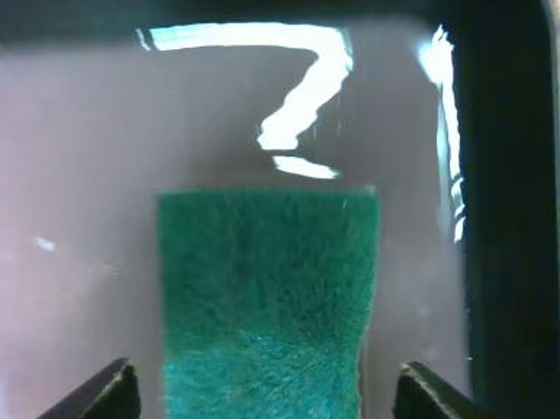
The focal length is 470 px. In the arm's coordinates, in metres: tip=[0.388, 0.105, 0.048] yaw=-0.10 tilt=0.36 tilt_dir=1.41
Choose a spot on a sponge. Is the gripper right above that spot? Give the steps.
Sponge: pixel (267, 251)
Where the gripper would land: (263, 346)
Error right in the picture ≈ 0.002 m
Error up in the picture ≈ 0.024 m
Picture right, in the arm's axes = (cos(yaw), sin(yaw)) = (cos(-0.10), sin(-0.10)) = (0.995, -0.100)
Picture up, in the arm's axes = (-sin(yaw), cos(yaw)) = (0.100, 0.995)
Move = error right * picture right + error up * picture up = 0.002 * (0.995, -0.100) + 0.024 * (0.100, 0.995) = (0.004, 0.024) m
New position = tip + move = (0.388, 0.105) + (0.004, 0.024) = (0.392, 0.129) m
Length of the move = sqrt(0.004^2 + 0.024^2) = 0.024 m
Lined up (within 0.02 m)? 0.024 >= 0.02, so no
